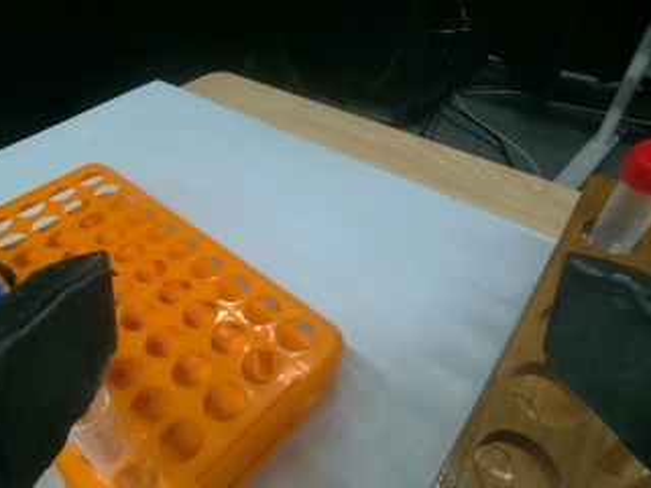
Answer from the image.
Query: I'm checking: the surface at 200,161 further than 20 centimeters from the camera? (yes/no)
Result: yes
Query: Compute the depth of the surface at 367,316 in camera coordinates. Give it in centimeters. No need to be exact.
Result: Close to 27 centimeters.
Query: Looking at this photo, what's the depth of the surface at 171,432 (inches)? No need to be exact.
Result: I'd say 7 inches.
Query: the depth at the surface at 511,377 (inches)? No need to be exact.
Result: Maybe 6 inches.
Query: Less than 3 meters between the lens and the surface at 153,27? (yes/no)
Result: yes
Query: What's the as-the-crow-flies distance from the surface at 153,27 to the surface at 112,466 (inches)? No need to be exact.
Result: approx 50 inches
